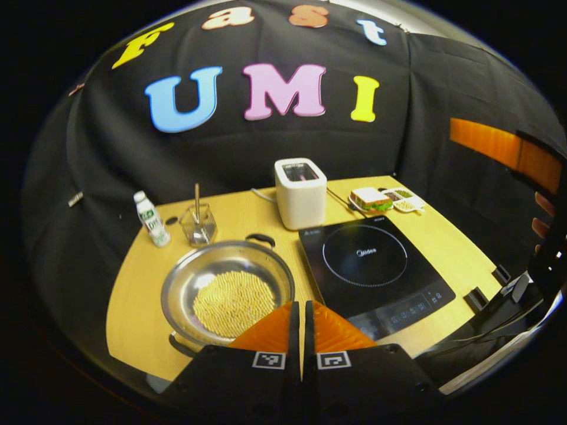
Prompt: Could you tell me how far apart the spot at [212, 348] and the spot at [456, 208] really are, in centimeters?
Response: The distance is about 117.7 centimeters.

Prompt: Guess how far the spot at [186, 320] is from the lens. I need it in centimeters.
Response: About 28.6 centimeters.

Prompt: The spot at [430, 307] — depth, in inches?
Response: It's about 8.7 inches away.

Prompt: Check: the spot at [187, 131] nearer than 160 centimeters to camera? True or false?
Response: true

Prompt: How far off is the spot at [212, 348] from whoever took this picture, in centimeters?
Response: Estimated at 6.3 centimeters.

